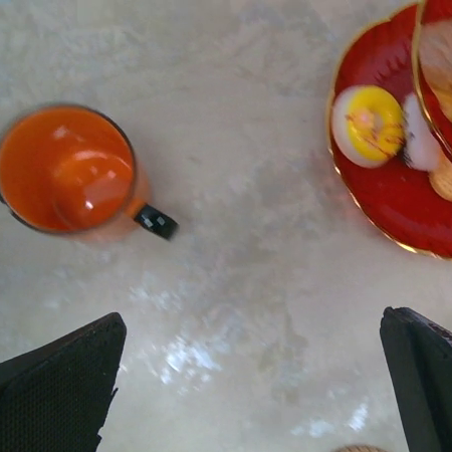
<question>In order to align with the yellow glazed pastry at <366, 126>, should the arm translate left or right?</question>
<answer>Right</answer>
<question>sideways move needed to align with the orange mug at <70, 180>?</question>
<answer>Left: 164 mm</answer>
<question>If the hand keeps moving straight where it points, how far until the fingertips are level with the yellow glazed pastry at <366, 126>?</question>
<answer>227 mm</answer>
